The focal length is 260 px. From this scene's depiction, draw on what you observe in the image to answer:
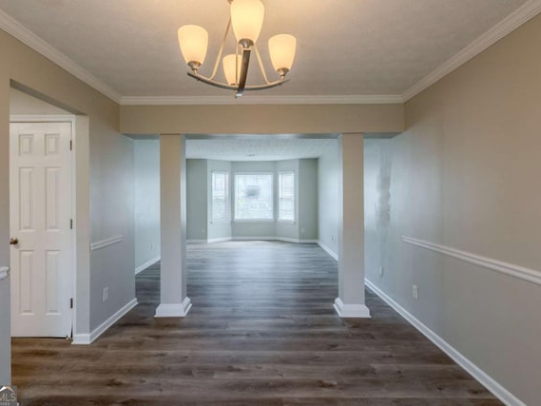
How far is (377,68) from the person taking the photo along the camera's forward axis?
237 cm

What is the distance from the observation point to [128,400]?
5.76ft

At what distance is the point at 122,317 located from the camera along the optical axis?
9.74 feet

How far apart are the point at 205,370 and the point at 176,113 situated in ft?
8.38

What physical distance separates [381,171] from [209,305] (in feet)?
9.27

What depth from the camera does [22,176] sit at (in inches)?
95.1

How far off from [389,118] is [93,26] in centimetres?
285

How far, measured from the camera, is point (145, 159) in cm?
479

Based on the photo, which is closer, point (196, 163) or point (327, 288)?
point (327, 288)

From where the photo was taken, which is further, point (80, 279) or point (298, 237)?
point (298, 237)

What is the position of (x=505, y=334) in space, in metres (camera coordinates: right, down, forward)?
(1.56, 0.87, 1.82)

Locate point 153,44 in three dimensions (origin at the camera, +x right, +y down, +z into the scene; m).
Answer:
(-0.86, -1.16, 1.89)

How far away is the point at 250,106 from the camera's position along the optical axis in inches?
117

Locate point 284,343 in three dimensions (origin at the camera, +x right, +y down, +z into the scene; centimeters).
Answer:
(13, 132, 248)

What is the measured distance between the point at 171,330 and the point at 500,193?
303 cm

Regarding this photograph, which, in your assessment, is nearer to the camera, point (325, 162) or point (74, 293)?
point (74, 293)

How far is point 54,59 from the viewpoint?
6.55 ft

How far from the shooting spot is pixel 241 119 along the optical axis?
9.72ft

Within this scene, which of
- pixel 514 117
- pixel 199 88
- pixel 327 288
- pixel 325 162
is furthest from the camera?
pixel 325 162

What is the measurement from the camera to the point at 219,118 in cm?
296

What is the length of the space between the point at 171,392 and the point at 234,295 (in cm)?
181

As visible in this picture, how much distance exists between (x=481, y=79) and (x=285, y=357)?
266cm

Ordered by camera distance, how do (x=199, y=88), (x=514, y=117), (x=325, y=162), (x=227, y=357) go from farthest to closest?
(x=325, y=162), (x=199, y=88), (x=227, y=357), (x=514, y=117)
